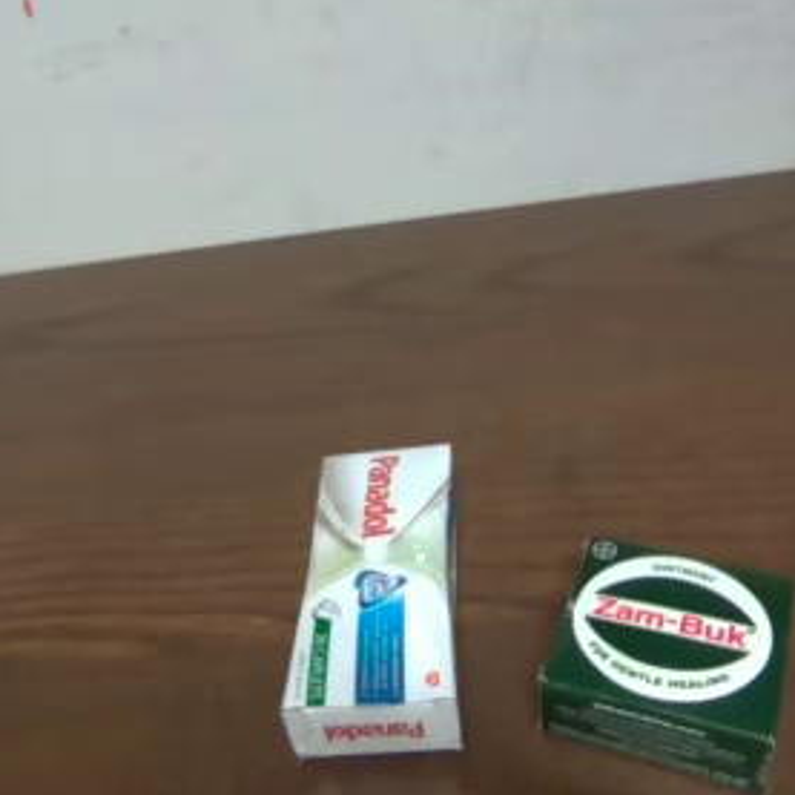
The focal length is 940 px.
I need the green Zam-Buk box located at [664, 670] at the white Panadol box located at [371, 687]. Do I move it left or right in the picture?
left
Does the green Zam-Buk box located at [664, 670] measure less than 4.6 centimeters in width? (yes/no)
no
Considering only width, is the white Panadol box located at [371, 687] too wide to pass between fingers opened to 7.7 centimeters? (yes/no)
no
